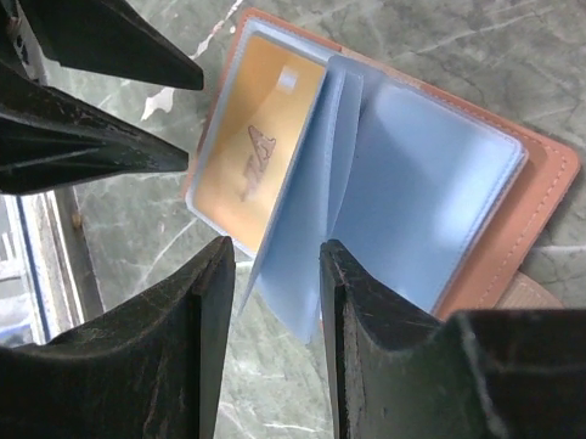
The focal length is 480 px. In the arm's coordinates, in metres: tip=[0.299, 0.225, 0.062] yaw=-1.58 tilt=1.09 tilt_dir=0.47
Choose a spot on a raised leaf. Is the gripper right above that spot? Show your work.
Raised leaf: at (298, 192)
Going straight down, the gripper lands at: (300, 241)
Gap right in the picture ≈ 0.003 m
Gap up in the picture ≈ 0.016 m
Picture right, in the arm's axes = (cos(yaw), sin(yaw)) = (cos(-1.58), sin(-1.58)) = (-0.009, -1.000)
Picture up, in the arm's axes = (-sin(yaw), cos(yaw)) = (1.000, -0.009)
Move = gap right · picture right + gap up · picture up = 0.003 · (-0.009, -1.000) + 0.016 · (1.000, -0.009) = (0.016, -0.003) m
Goal = tip + move = (0.299, 0.225) + (0.016, -0.003) = (0.315, 0.222) m
Distance to move = √(0.016² + (-0.003)²) = 0.016 m
Lined up (within 0.02 m)? 0.016 < 0.02, so yes
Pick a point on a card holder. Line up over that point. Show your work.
Card holder: at (546, 186)
Going straight down, the gripper lands at: (300, 241)
Gap right in the picture ≈ 0.064 m
Gap up in the picture ≈ 0.018 m
Picture right, in the arm's axes = (cos(yaw), sin(yaw)) = (cos(-1.58), sin(-1.58)) = (-0.009, -1.000)
Picture up, in the arm's axes = (-sin(yaw), cos(yaw)) = (1.000, -0.009)
Move = gap right · picture right + gap up · picture up = 0.064 · (-0.009, -1.000) + 0.018 · (1.000, -0.009) = (0.017, -0.064) m
Goal = tip + move = (0.299, 0.225) + (0.017, -0.064) = (0.316, 0.161) m
Distance to move = √(0.017² + (-0.064)²) = 0.066 m
Lined up already (within 0.02 m)? 0.066 ≥ 0.02, so no
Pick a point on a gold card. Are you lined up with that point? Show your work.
Gold card: at (249, 150)
Going straight down, the gripper lands at: (300, 241)
Gap right in the picture ≈ -0.052 m
Gap up in the picture ≈ 0.036 m
Picture right, in the arm's axes = (cos(yaw), sin(yaw)) = (cos(-1.58), sin(-1.58)) = (-0.009, -1.000)
Picture up, in the arm's axes = (-sin(yaw), cos(yaw)) = (1.000, -0.009)
Move = gap right · picture right + gap up · picture up = -0.052 · (-0.009, -1.000) + 0.036 · (1.000, -0.009) = (0.036, 0.052) m
Goal = tip + move = (0.299, 0.225) + (0.036, 0.052) = (0.335, 0.277) m
Distance to move = √(0.036² + 0.052²) = 0.063 m
Lined up (within 0.02 m)? 0.063 ≥ 0.02, so no
